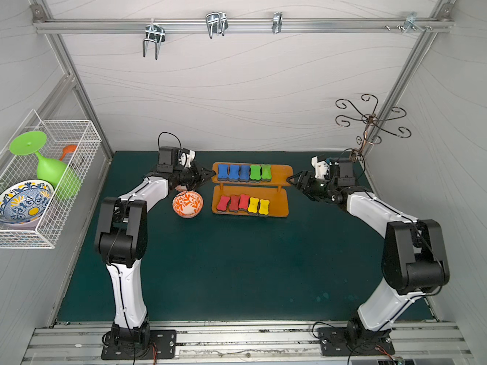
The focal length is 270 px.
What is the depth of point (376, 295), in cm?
60.1
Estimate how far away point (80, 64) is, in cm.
93.1
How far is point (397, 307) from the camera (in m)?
0.561
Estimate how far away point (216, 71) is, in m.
0.962
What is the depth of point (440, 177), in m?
0.832
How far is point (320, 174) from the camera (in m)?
0.875
